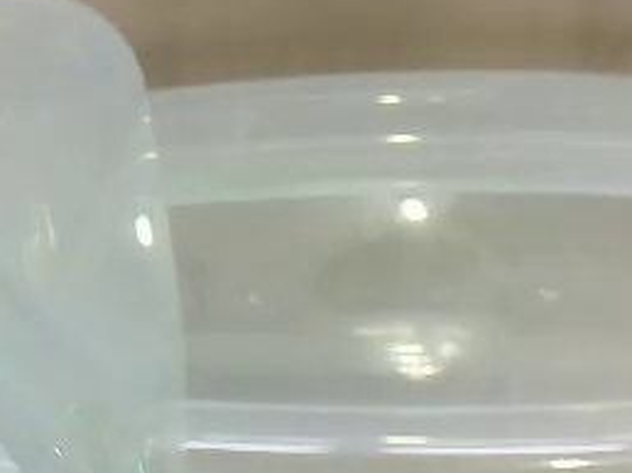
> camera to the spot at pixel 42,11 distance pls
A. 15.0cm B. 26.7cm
B
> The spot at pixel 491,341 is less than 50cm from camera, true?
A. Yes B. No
A
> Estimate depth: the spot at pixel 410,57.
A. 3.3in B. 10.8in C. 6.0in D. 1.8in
B
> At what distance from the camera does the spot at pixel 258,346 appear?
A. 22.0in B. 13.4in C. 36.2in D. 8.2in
B
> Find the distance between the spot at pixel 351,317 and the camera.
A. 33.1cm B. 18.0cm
A
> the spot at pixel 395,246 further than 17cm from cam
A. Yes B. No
A
